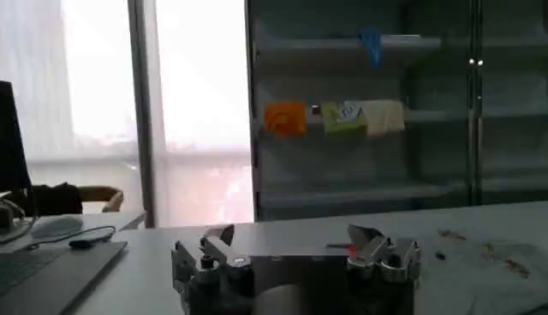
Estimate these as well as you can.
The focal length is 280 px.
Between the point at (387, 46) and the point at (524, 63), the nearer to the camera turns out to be the point at (387, 46).
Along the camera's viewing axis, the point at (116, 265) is 0.49 meters out.
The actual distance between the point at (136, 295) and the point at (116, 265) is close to 0.13 meters.
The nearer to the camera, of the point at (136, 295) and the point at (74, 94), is the point at (136, 295).
